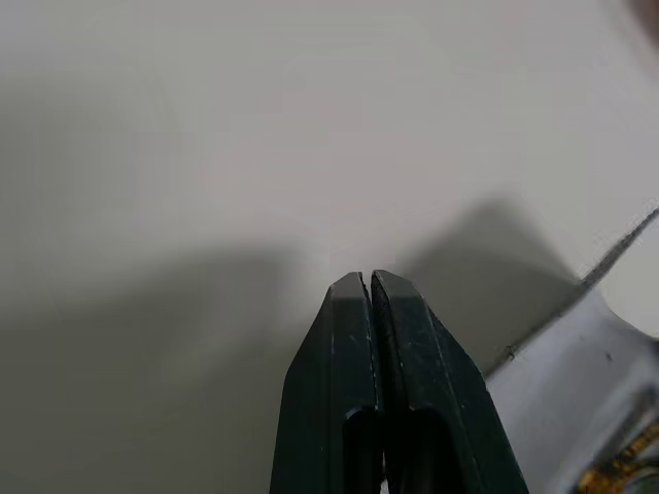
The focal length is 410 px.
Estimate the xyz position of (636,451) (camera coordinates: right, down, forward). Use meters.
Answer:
(0.105, 0.069, 0.137)

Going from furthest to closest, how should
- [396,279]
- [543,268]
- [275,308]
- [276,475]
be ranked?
[543,268]
[275,308]
[396,279]
[276,475]

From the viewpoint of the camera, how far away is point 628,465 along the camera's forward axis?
134 millimetres

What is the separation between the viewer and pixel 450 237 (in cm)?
14.8

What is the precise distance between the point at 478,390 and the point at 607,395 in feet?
0.358

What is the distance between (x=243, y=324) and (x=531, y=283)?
10.7 cm

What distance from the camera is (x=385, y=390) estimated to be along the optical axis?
64 mm

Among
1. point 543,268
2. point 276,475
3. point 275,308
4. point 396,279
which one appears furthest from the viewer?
point 543,268

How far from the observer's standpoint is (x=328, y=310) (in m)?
0.077

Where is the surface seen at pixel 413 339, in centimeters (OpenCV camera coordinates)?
(1.4, 1.5, 6.8)

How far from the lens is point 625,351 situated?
149 mm

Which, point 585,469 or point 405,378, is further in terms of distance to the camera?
point 585,469

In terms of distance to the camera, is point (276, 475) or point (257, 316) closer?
point (276, 475)

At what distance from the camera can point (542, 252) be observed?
0.517 ft

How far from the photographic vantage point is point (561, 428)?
0.417ft

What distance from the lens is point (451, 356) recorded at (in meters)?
0.067

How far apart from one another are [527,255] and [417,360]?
0.367ft

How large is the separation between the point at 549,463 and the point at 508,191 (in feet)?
0.324

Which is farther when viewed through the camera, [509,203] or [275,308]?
[509,203]

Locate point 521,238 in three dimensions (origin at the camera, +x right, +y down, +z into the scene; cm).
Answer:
(7.5, -0.4, 15.8)

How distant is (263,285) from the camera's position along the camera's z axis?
0.118 m

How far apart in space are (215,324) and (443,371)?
6.7cm

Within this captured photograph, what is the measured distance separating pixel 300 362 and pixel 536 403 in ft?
0.320
